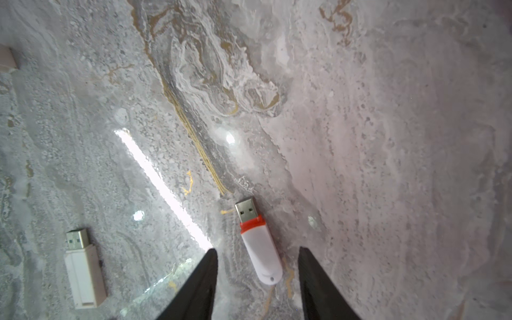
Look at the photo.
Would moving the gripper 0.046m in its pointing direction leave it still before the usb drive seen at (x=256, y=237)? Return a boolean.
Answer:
False
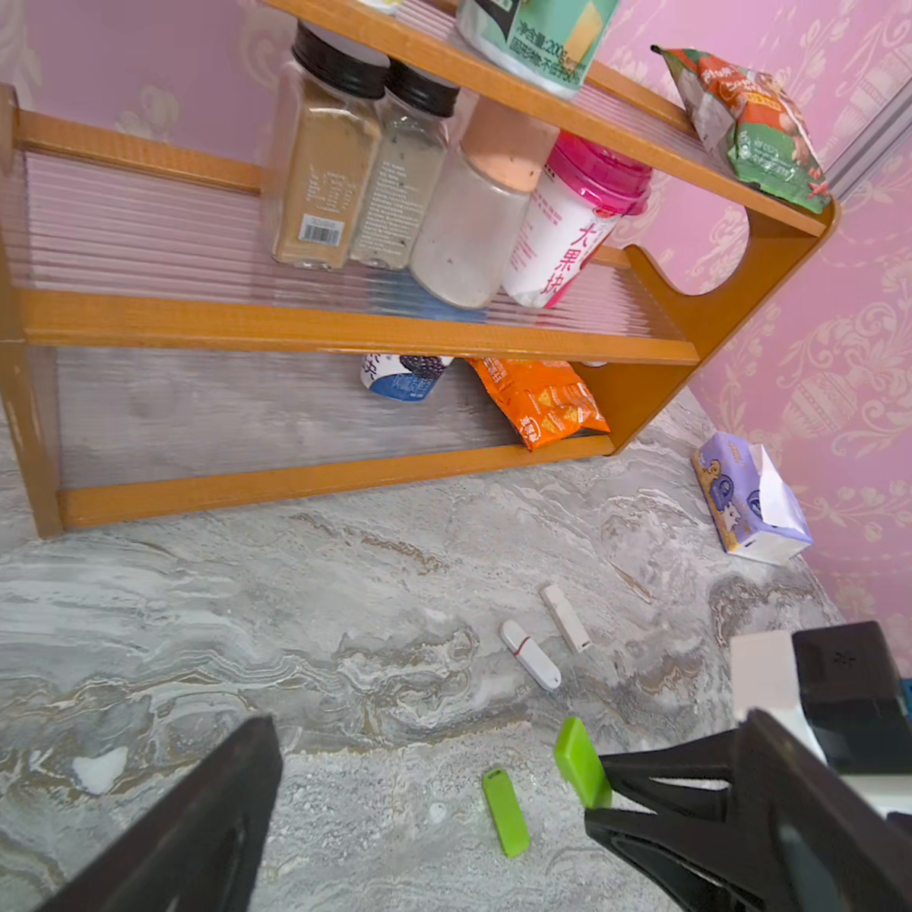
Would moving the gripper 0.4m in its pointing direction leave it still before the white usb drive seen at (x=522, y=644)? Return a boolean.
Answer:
False
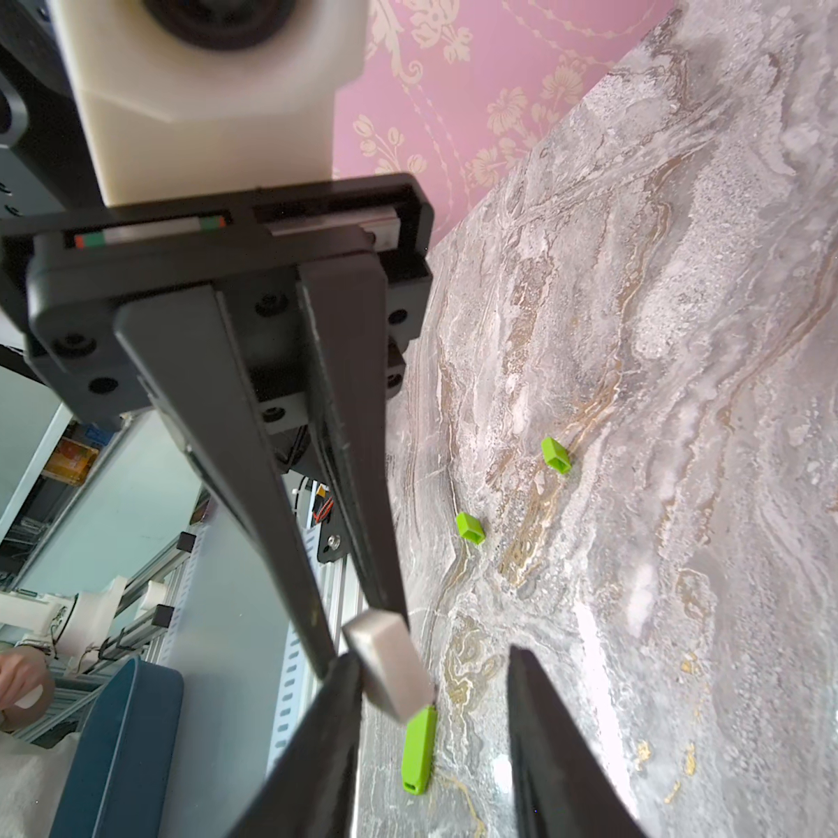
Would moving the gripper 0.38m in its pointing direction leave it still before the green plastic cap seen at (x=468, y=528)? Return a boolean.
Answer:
False
